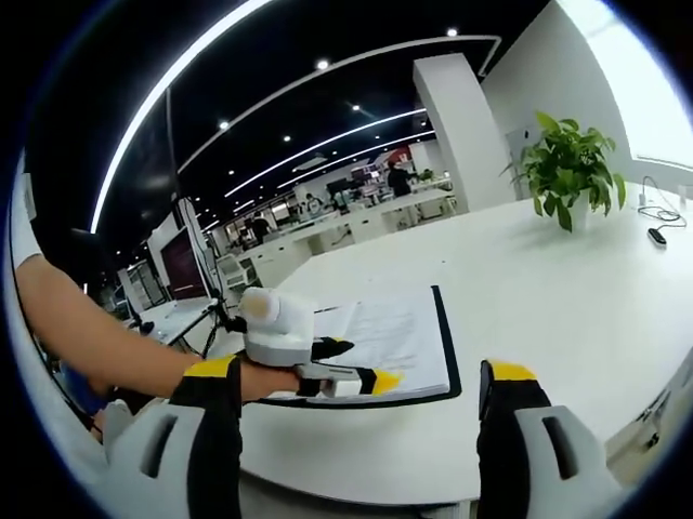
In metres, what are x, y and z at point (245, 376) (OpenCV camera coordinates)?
(-0.105, 0.106, 0.179)

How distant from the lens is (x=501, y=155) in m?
2.193

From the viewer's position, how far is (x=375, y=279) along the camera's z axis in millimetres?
698

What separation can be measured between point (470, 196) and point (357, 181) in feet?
10.477

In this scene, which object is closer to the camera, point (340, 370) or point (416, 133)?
point (340, 370)

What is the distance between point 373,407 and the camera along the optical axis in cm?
26.5

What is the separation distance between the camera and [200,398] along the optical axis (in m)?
0.085

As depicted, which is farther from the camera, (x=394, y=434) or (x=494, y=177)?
(x=494, y=177)

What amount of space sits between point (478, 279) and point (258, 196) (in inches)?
237.19

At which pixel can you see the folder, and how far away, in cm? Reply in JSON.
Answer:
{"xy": [403, 324], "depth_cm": 40.8}

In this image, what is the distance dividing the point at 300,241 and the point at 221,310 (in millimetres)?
2292

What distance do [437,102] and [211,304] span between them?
9.735ft

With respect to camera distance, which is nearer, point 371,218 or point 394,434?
point 394,434

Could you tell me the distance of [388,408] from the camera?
0.839ft

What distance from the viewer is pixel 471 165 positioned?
233.7cm

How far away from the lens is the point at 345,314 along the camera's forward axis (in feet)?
1.726

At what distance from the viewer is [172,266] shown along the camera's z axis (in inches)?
25.37

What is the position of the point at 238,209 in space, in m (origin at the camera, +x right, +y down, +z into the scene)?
(-3.174, -1.516, 5.491)
